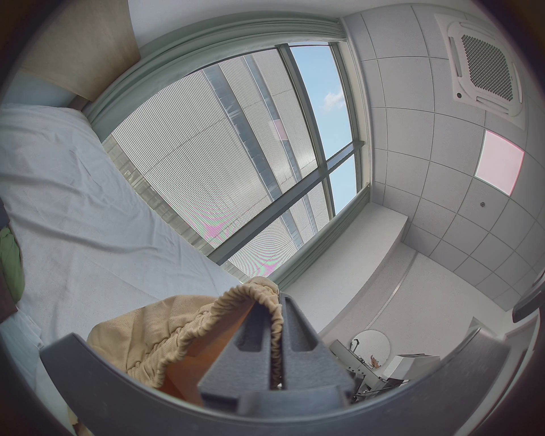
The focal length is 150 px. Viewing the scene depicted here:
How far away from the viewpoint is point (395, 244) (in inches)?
85.29

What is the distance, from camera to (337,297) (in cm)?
172.2

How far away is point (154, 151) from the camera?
2.602ft

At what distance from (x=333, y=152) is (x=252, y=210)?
4.567 feet

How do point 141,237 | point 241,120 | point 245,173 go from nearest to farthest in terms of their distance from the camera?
point 141,237, point 241,120, point 245,173

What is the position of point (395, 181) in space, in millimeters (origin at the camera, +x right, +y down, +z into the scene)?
(1974, -588, 1896)

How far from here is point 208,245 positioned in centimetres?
135.3

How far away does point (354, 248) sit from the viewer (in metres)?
2.11

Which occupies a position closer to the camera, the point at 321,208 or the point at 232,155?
the point at 232,155

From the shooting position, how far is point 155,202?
3.046ft

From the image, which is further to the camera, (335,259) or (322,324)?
(335,259)

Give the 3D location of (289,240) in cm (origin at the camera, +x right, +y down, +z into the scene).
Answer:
(22.0, 28.8, 188.4)

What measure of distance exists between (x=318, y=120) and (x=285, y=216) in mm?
1214

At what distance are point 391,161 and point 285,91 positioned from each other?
1795mm

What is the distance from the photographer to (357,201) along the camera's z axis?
7.501ft

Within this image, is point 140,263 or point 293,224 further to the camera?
point 293,224

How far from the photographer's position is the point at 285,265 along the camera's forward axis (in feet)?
6.10

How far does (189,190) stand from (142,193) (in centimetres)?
36.1

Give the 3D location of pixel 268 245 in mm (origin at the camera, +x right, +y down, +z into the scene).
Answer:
(-46, 320, 1702)

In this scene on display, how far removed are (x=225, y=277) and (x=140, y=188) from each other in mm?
984

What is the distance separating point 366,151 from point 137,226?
2.84 meters

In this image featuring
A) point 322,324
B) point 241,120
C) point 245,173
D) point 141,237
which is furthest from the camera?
point 322,324

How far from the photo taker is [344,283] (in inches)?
71.60
